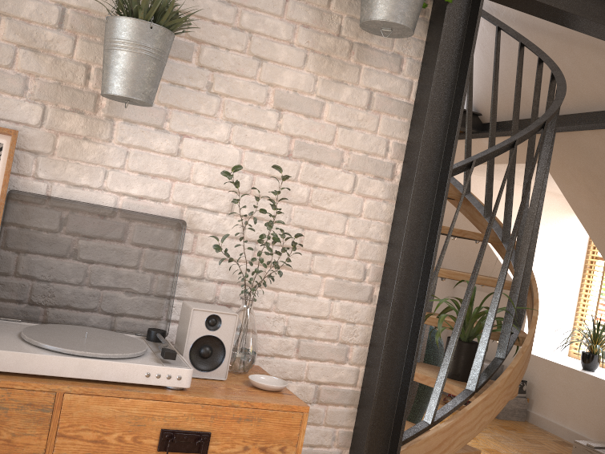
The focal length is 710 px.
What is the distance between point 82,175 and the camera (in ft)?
6.73

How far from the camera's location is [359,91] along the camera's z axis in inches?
93.0

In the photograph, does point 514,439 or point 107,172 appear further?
point 514,439

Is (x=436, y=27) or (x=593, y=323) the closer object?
(x=436, y=27)

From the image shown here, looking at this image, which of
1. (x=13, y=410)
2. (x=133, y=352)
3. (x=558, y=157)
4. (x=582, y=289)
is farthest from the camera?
(x=582, y=289)

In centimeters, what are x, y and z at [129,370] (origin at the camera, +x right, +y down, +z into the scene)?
(-42, 35, 172)

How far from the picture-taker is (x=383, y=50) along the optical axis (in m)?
2.39

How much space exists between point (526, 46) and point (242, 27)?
2.39m

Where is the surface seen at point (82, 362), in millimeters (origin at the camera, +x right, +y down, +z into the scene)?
(-523, 322, 1681)

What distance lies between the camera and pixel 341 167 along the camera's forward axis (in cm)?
236

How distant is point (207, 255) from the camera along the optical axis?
7.25 ft

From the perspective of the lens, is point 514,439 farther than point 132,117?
Yes

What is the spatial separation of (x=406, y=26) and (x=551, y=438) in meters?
5.15

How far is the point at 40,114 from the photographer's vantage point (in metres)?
2.00

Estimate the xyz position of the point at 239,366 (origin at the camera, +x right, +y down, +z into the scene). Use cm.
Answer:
(-18, 41, 207)

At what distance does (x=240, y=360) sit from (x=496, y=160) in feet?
13.4

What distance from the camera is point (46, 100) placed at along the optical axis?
200 cm

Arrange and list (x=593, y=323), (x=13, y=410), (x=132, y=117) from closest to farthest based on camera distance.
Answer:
(x=13, y=410) → (x=132, y=117) → (x=593, y=323)

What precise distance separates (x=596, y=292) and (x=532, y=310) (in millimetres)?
4158

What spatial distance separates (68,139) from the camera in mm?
2031

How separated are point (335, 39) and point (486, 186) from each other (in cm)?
210

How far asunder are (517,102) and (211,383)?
281cm

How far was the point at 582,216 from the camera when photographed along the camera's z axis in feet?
17.3
